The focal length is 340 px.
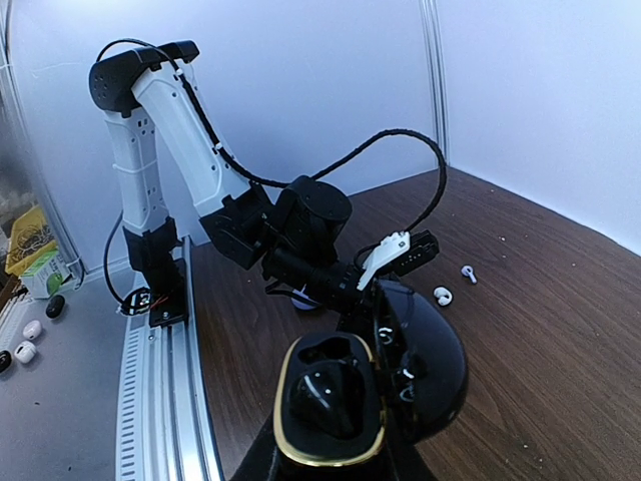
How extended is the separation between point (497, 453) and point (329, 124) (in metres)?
0.730

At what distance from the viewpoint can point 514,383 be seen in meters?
0.310

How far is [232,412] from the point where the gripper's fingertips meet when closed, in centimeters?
30.8

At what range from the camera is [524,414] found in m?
0.274

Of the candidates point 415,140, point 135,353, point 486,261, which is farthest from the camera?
point 415,140

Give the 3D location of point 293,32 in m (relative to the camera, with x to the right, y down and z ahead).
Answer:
(-0.069, -0.455, 0.656)

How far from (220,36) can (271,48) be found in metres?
0.120

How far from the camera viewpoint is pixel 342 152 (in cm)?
82.4

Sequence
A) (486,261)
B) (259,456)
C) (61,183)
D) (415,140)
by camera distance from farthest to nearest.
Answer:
(415,140)
(61,183)
(486,261)
(259,456)

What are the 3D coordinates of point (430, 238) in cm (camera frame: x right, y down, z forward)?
(10.7, 0.1, 33.7)

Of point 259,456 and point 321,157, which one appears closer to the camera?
point 259,456

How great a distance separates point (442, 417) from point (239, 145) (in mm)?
730

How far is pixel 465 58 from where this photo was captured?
70.9cm

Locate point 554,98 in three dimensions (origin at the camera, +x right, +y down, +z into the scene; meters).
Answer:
(0.452, -0.275, 0.526)

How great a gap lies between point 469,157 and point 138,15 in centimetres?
85.9

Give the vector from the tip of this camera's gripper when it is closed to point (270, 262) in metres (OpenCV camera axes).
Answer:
(-0.062, -0.028, 0.280)

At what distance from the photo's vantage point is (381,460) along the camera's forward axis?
0.201 ft

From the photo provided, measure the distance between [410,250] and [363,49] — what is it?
1.994 feet

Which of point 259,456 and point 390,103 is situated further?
point 390,103

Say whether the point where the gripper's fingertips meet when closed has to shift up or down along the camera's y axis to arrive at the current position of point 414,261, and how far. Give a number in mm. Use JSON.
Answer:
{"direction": "up", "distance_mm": 31}

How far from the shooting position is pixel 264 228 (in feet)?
1.206

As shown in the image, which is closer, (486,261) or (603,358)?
(603,358)

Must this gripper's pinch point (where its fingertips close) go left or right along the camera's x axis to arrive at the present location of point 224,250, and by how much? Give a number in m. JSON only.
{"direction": "left", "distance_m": 0.117}

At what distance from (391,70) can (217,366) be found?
2.506 feet

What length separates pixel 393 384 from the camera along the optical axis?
82 mm

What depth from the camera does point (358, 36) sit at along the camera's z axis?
71.1cm

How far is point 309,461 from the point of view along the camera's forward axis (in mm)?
59
